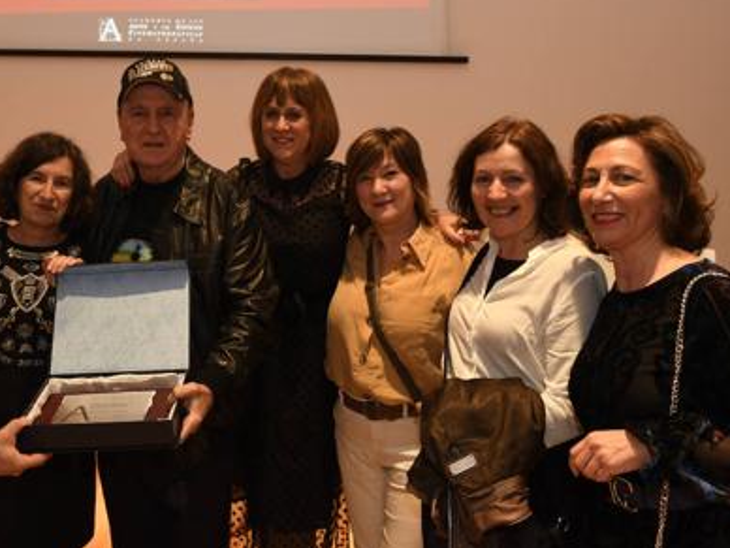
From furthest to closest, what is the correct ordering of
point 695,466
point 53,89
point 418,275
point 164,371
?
point 53,89, point 418,275, point 164,371, point 695,466

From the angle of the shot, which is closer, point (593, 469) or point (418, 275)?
point (593, 469)

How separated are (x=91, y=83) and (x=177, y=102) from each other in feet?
8.39

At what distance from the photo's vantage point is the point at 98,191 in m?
2.21

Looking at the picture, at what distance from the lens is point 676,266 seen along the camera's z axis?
1.64 metres

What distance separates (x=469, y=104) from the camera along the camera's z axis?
461 centimetres

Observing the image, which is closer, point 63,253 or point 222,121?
point 63,253

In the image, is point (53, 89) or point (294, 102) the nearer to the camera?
point (294, 102)

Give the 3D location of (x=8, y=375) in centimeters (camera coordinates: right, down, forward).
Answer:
(-93, 27, 204)

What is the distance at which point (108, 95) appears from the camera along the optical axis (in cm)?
434

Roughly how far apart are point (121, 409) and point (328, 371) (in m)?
0.83

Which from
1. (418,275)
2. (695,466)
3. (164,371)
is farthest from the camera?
(418,275)

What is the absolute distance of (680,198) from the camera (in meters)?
1.68

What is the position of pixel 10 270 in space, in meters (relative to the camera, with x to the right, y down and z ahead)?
(-0.95, -0.01, 2.09)

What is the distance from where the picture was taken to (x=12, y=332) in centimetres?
204

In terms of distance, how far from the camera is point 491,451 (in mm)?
1778

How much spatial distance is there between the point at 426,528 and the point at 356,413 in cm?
41

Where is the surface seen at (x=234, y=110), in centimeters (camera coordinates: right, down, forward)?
(-73, -91, 443)

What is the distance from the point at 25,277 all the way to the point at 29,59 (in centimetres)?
267

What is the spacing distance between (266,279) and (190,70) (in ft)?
8.52

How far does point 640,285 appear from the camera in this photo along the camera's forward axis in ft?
5.51

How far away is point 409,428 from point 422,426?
441 millimetres

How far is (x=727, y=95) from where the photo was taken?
4805mm
